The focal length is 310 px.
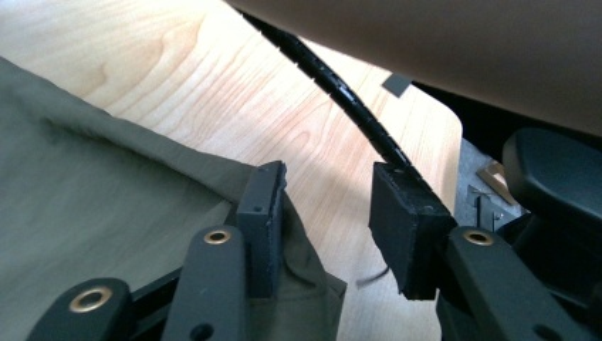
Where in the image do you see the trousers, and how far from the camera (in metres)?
(107, 213), 0.140 metres

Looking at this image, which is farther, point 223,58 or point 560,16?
point 223,58

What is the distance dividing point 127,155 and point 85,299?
0.405ft

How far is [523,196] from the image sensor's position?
200mm

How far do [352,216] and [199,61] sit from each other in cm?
16.0

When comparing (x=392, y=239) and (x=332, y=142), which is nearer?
(x=392, y=239)

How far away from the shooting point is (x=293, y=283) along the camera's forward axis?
15.3cm

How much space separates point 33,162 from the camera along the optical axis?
0.141 metres

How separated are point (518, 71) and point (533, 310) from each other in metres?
0.062

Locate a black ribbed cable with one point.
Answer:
(334,78)

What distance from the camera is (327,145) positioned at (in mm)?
228

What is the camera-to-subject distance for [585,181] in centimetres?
20.5

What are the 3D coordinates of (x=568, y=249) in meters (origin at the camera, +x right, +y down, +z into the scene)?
(0.180, 0.053, 0.206)

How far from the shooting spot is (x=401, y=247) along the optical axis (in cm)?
8.6

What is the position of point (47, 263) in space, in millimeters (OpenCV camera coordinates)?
(-91, 33, 110)

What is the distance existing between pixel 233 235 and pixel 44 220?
10.0 cm

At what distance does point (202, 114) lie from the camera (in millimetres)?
203

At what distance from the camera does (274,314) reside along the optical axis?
0.452ft
